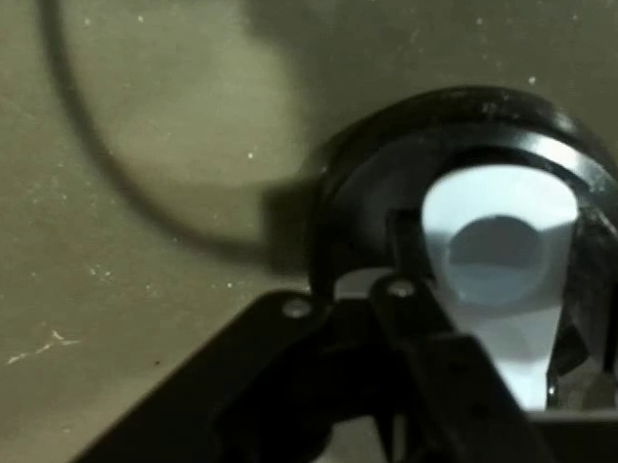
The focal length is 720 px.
farther from lens, the white flip cap seen at (499, 256) or the spot at (135, 243): spot at (135, 243)
depth to the spot at (566, 440) (cm): 9.1
point-to-point distance the spot at (135, 243)–the white flip cap seen at (499, 256) (cm): 11.6
depth order the spot at (451, 312) vs the spot at (57, 286) - farther: spot at (57, 286)
camera range to the black lid seen at (461, 113) (cm): 17.5
